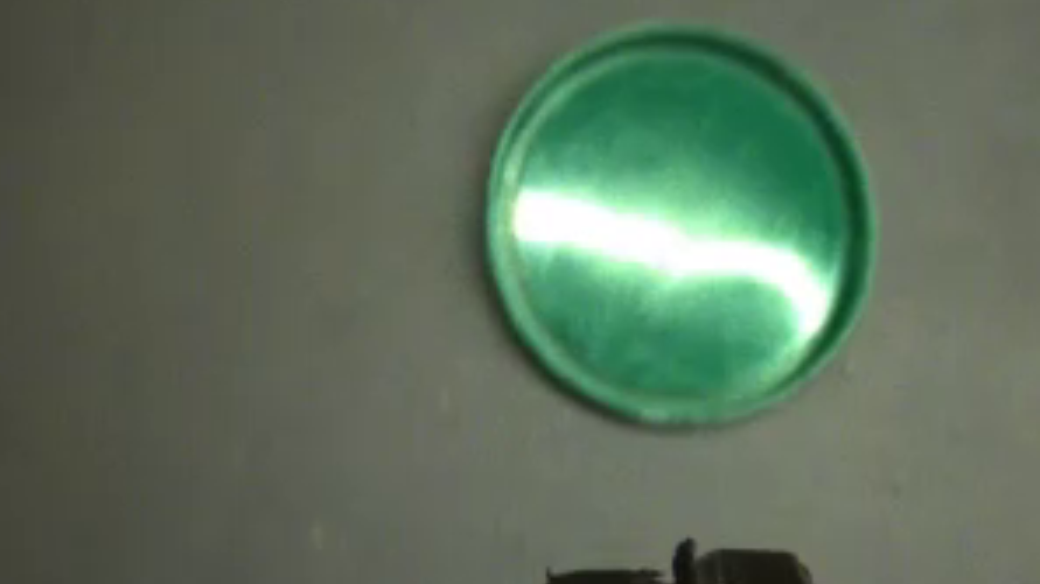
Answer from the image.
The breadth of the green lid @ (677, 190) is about 7.2 cm.
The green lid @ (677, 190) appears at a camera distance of 39.2 cm.
